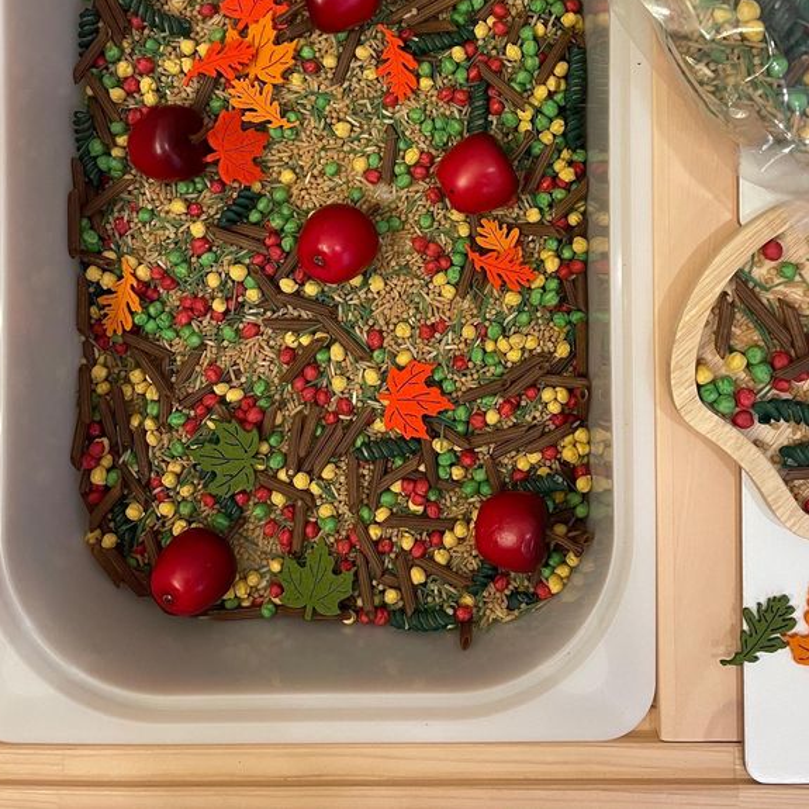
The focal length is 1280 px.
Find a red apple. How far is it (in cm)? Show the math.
Pixel: (193, 573)
Edge pixels: (163, 609), (221, 536)
Apparent size = √((221 - 163)² + (609 - 536)²) = 93 px
Real size ≈ 4.5 cm
Distance from the camera = focal length × real size / apparent size = 1280 × 4.5 / 93 = 61.9 cm
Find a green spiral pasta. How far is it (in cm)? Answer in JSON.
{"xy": [802, 412], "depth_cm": 57.0}
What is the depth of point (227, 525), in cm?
63.9
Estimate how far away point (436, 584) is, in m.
0.641
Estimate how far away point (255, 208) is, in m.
0.638
